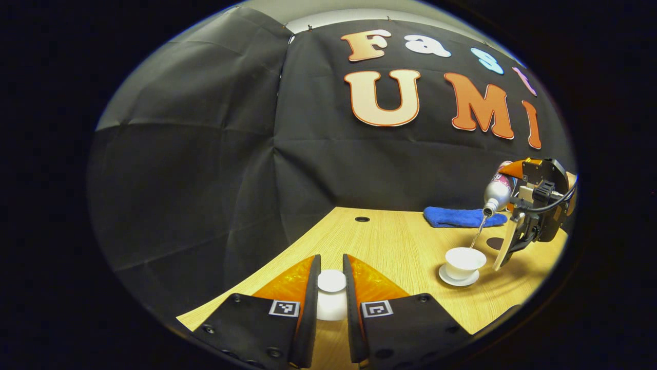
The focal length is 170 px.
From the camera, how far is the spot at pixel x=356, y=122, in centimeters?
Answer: 61.3 centimeters
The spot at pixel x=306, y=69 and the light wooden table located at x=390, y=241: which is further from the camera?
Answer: The spot at pixel x=306, y=69
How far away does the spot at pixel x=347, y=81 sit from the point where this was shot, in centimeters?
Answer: 57.7 centimeters
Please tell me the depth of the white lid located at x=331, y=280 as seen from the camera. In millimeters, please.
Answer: 95 millimeters
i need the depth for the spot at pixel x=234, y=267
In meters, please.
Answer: 0.431 meters
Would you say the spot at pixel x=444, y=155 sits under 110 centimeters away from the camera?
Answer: Yes
